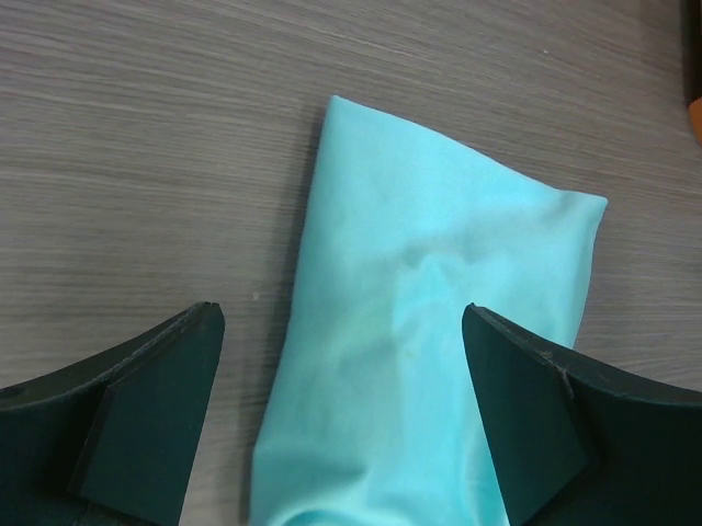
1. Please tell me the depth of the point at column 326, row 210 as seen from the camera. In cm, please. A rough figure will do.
The point at column 326, row 210 sits about 21cm away.
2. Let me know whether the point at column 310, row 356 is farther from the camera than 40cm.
No.
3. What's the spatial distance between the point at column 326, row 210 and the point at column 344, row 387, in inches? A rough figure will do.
Estimated: 3in.
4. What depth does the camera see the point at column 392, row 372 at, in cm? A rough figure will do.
About 20cm.
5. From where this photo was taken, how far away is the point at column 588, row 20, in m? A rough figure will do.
Approximately 0.35m.
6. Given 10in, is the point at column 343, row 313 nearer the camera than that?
Yes.
